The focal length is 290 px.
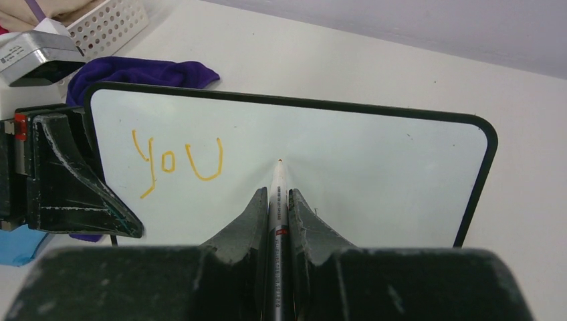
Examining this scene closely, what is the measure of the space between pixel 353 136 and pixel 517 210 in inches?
12.06

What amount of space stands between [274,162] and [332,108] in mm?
54

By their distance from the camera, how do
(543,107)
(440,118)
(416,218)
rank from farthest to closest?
(543,107), (416,218), (440,118)

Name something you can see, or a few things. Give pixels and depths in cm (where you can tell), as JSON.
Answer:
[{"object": "board", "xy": [374, 167], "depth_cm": 19.1}, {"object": "white marker", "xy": [278, 194], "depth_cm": 13.6}, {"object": "purple cloth", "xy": [134, 70]}]

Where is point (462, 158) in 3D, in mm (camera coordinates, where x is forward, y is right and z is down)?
(182, 114, -2)

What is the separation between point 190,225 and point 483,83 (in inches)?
19.77

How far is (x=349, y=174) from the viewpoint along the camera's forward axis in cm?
19.5

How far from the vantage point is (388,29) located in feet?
1.74

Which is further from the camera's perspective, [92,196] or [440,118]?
[92,196]

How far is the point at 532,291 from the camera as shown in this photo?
1.006ft

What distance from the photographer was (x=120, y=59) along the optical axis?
0.48m

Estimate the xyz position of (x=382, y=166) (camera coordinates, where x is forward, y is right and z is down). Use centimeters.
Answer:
(19.0, 6.6, 0.4)

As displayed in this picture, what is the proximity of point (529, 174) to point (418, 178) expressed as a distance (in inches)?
12.11

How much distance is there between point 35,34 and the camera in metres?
0.21

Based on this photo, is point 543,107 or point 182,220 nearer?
point 182,220

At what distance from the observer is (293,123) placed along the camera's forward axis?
0.19m

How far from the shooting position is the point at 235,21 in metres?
0.57

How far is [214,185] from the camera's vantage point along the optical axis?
0.22m
